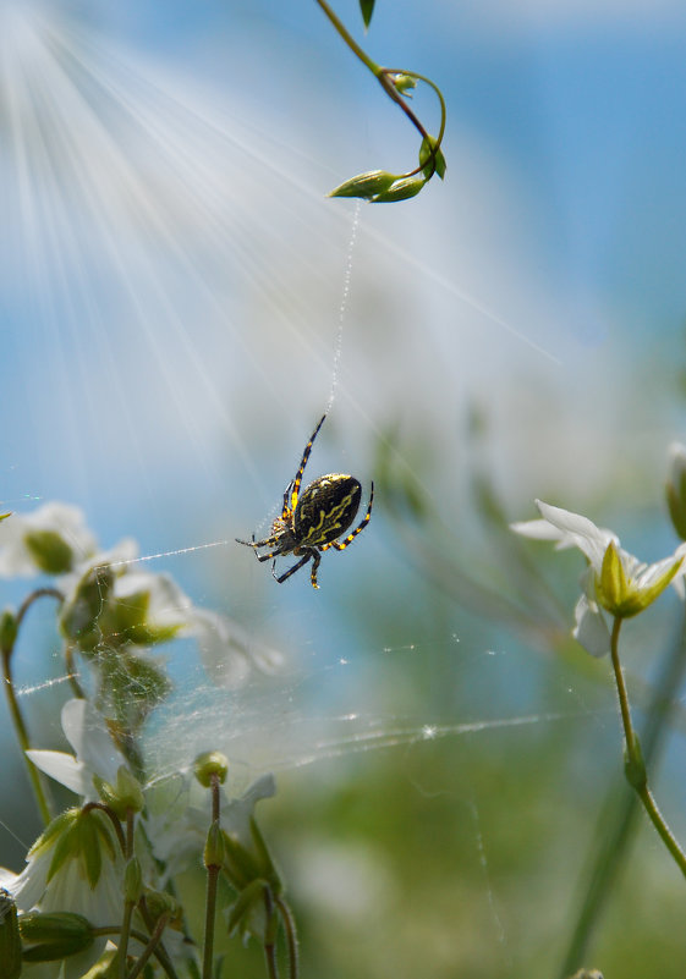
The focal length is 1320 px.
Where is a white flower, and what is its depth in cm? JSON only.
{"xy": [602, 572], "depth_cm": 14.8}
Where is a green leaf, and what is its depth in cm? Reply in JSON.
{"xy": [365, 185], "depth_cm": 12.2}
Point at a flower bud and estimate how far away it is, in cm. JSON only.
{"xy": [54, 935], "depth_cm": 12.7}
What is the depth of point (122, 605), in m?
0.15
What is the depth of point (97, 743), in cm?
13.7
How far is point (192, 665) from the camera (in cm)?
14.9
